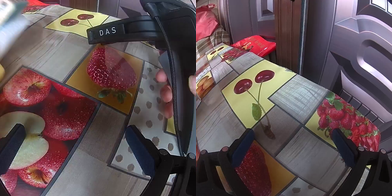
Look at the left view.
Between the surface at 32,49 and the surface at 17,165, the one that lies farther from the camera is the surface at 32,49.
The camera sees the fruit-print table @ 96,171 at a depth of ninety-seven millimetres.
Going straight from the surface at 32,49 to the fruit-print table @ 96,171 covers one hundred ninety-six millimetres.
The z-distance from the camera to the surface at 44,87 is one hundred thirty-one millimetres.
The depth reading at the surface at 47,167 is ninety millimetres.
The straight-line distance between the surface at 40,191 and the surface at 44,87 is one hundred fifteen millimetres.
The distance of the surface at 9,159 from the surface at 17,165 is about twenty-nine millimetres.
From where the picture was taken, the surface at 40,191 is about seventy-six millimetres away.
